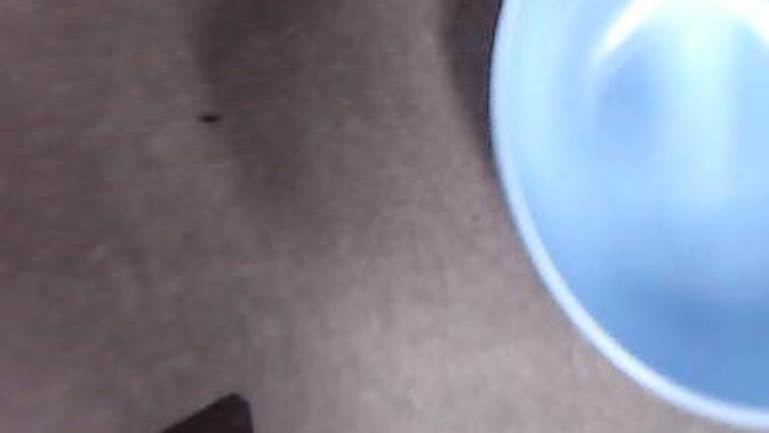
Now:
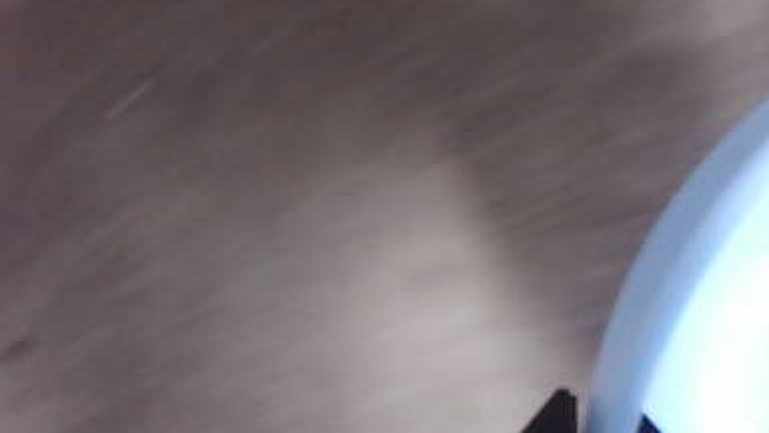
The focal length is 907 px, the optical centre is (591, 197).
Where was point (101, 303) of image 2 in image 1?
[267, 100]
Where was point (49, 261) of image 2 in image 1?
[233, 66]
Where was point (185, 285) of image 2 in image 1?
[327, 94]
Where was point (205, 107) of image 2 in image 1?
out of view
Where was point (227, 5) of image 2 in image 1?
out of view
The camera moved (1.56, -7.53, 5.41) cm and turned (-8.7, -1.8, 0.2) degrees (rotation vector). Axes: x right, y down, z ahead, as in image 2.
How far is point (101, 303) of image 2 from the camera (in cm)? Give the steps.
Match in image 1: (267, 100)
Lens distortion: small
Without the rotation = (267, 100) rotated by (8.7, 1.8, -0.2) degrees = (290, -40)
Shift in y = -40 - 303 = -343 px
Pixels from centre = -40 - 197 = -237 px
Depth = (focal length * move down - pixels from centre * move ahead) / shift = (907 * (-7.53) - (-237) * 5.41) / (-343) = (-6829.71 - (-1282.17)) / (-343) = -5547.54 / (-343) = 16.2 cm
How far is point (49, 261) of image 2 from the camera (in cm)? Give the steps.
Match in image 1: (233, 66)
Lens distortion: small
Without the rotation = (233, 66) rotated by (8.7, 1.8, -0.2) degrees = (253, -75)
Shift in y = -75 - 261 = -336 px
Pixels from centre = -75 - 197 = -272 px
Depth = (focal length * move down - pixels from centre * move ahead) / shift = (907 * (-7.53) - (-272) * 5.41) / (-336) = (-6829.71 - (-1471.52)) / (-336) = -5358.19 / (-336) = 15.9 cm
